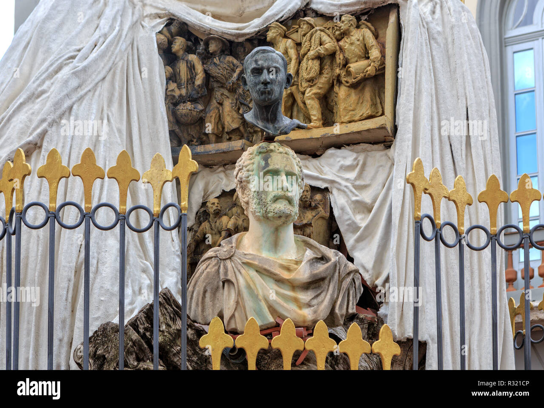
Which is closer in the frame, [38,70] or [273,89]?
[273,89]

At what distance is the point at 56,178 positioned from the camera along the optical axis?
16.5 feet

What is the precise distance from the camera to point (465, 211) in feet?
22.1

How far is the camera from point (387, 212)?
701 centimetres

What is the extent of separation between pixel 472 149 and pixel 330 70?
1113 mm

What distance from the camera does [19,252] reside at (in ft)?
16.8

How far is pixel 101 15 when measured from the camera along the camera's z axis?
7689mm

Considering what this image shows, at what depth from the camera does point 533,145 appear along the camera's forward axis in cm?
819

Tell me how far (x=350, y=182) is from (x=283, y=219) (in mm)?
1506

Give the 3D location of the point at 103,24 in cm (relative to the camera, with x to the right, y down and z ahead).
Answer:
(-109, -117, 759)

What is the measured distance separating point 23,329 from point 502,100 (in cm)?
379

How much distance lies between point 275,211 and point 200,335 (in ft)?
2.38

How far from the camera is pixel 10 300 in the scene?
5.16 m

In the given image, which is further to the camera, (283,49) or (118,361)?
(283,49)

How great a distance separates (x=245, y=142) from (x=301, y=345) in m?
2.85

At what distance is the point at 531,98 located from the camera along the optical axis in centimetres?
829

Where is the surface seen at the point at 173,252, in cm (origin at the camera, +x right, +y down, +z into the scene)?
(-60, 29, 709)

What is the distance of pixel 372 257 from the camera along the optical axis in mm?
6949

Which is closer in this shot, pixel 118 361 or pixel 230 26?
pixel 118 361

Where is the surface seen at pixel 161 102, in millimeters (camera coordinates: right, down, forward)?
(-712, -655, 7559)

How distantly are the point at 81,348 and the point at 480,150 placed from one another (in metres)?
2.58
